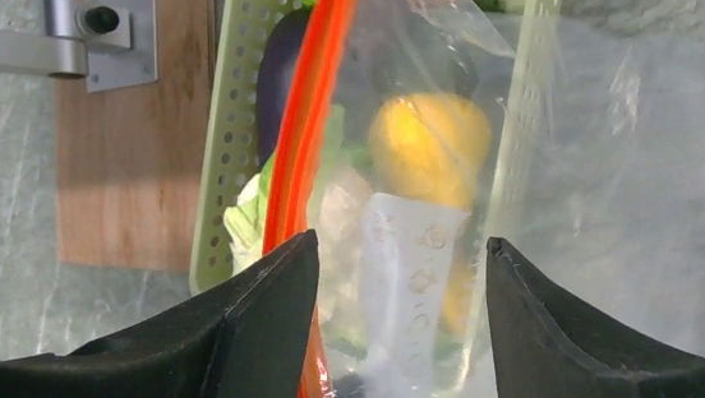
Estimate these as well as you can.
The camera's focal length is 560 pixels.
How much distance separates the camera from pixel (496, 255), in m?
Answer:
That's 0.127 m.
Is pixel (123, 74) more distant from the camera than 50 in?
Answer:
no
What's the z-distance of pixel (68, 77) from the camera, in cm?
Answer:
50.2 cm.
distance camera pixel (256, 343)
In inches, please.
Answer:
I'd say 3.9 in.
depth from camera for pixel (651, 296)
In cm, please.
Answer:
It's roughly 26.0 cm from the lens.
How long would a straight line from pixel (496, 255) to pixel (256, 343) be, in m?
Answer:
Looks like 0.058 m.
